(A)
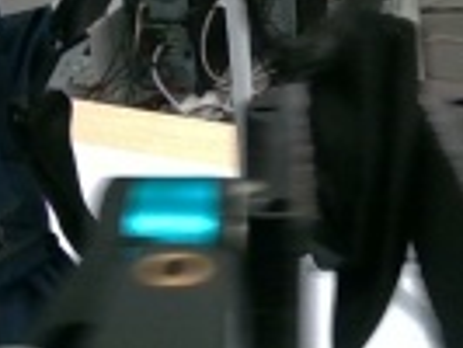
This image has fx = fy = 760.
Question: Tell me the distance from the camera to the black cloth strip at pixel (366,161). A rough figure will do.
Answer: 0.10 m

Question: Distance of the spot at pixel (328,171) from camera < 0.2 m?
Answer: yes

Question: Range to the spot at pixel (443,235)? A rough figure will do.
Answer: 0.09 m

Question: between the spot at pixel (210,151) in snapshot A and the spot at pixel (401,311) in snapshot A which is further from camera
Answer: the spot at pixel (210,151) in snapshot A

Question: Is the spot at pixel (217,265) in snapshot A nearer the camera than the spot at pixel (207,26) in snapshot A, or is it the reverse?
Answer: the spot at pixel (217,265) in snapshot A

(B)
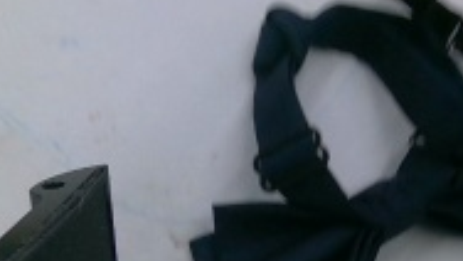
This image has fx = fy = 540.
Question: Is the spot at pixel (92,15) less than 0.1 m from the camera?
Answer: no

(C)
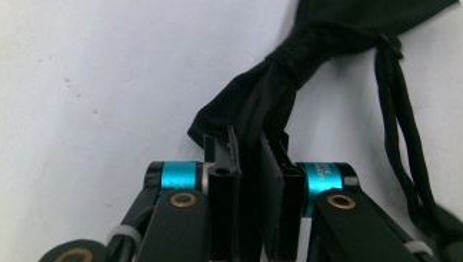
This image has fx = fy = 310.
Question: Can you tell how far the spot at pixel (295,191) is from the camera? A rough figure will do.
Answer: 0.07 m

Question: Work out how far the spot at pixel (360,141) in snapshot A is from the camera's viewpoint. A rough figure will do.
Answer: 0.10 m

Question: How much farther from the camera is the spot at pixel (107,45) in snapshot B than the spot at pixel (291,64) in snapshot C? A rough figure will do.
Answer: 0.11 m

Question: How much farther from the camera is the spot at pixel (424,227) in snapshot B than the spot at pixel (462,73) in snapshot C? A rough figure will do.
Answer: 0.05 m

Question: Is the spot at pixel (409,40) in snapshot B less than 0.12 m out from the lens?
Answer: no

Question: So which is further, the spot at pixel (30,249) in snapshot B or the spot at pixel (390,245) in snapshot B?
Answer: the spot at pixel (390,245) in snapshot B

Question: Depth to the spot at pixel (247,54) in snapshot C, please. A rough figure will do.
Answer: 0.12 m

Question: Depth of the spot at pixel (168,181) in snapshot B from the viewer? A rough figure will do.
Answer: 0.18 m

